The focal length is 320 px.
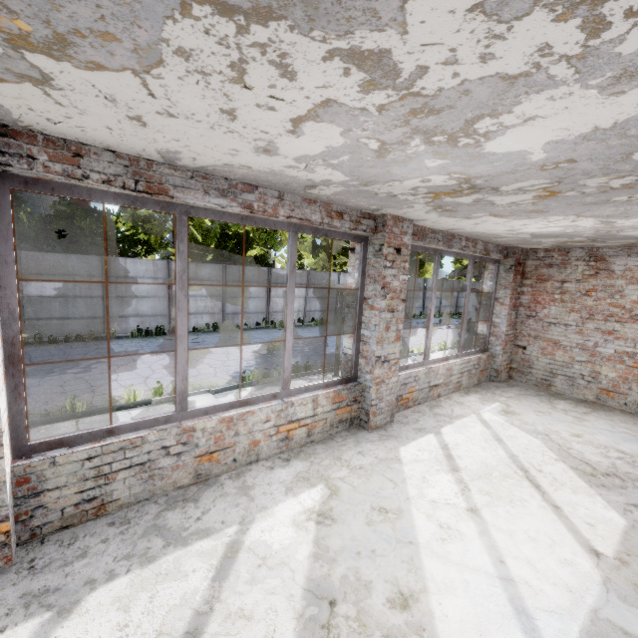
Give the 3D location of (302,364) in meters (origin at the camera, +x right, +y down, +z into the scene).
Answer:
(-0.64, 1.77, 12.46)

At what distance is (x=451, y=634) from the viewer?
2117mm

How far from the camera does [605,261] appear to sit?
6.48 m

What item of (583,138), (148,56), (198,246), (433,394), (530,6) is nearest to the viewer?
(530,6)

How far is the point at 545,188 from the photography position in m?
2.91

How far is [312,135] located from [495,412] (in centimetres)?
580

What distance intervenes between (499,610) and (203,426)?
2.92 m

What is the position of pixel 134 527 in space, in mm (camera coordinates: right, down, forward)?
(-1635, 1846, 2820)

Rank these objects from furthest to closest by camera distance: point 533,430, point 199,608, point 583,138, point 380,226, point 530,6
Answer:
point 533,430 → point 380,226 → point 199,608 → point 583,138 → point 530,6

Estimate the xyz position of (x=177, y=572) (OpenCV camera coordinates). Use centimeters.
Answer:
(-108, 193, 243)

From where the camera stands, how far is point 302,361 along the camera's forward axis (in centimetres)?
1288

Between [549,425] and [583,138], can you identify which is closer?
[583,138]

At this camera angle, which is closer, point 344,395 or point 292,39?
point 292,39

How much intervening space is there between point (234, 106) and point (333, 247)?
2311 cm

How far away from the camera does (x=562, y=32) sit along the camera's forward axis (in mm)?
1122

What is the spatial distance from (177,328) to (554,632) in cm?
378

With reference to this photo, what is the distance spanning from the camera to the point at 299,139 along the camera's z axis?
7.04ft

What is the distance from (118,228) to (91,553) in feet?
61.5

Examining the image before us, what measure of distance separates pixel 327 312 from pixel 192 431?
20.4 metres

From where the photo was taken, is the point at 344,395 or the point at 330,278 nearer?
the point at 344,395

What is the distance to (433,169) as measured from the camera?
2.59 meters

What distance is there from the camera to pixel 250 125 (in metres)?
1.98

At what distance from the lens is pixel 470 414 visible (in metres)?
5.70
